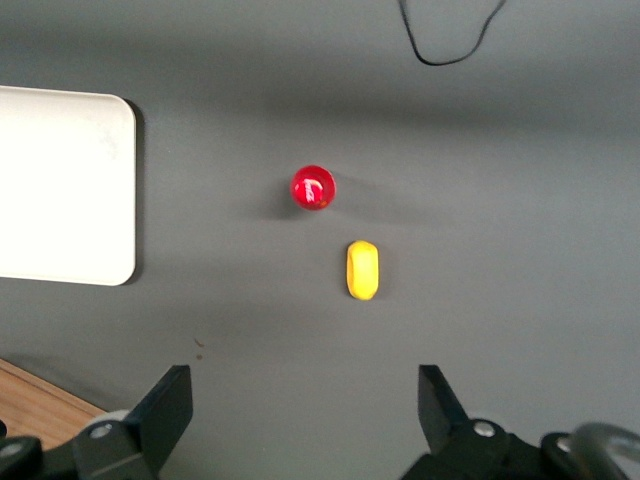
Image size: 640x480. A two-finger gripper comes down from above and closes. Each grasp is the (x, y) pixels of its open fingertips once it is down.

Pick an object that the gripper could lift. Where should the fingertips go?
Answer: [[340, 268], [383, 268]]

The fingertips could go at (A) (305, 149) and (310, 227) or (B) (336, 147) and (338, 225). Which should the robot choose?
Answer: A

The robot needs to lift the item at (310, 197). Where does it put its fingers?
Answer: [[306, 157], [320, 218]]

